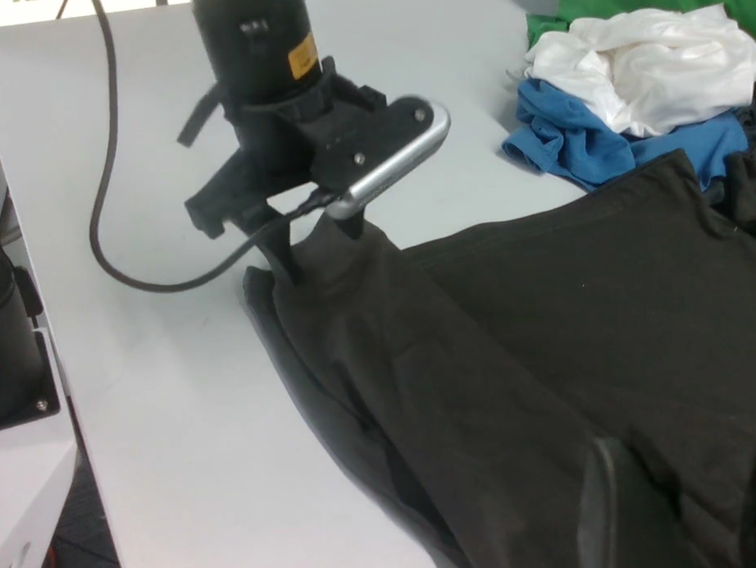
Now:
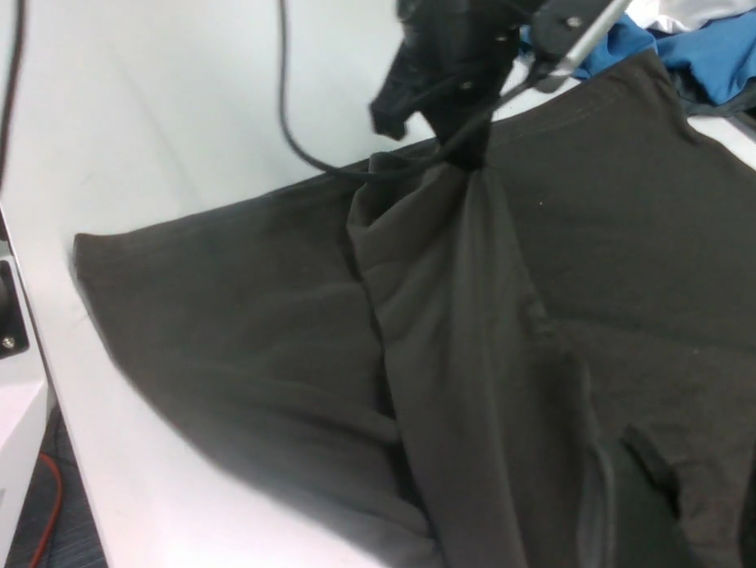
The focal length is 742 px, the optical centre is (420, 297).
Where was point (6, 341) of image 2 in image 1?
[40, 404]
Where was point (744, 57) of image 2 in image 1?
[708, 159]
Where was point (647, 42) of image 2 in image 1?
[621, 145]
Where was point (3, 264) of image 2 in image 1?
[38, 335]
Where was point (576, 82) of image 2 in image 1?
[558, 179]
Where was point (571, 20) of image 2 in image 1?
moved
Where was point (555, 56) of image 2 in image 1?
moved
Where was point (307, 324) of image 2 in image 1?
[316, 390]
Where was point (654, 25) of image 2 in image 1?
[627, 130]
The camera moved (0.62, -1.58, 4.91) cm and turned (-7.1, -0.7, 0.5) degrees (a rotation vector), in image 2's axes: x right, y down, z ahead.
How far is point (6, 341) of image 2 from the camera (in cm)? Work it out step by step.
Same point in image 1: (40, 404)
Lens distortion: small
Without the rotation = (40, 404) rotated by (7.1, 0.7, -0.5) degrees = (56, 314)
Shift in x = 56 - 6 = 50 px
Pixels from centre = 56 - 420 = -364 px
Depth = (focal length · move right - pixels from centre · move ahead) / shift = (742 · 0.62 - (-364) · 4.91) / 50 = (460.04 - (-1787.24)) / 50 = 2247.28 / 50 = 44.9 cm
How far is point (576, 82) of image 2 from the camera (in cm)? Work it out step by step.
Same point in image 1: (558, 179)
Lens distortion: small
Without the rotation = (558, 179) rotated by (7.1, 0.7, -0.5) degrees = (570, 81)
Shift in x = 570 - 576 = -6 px, too small to triangulate
Estimated depth ≈ 66.3 cm
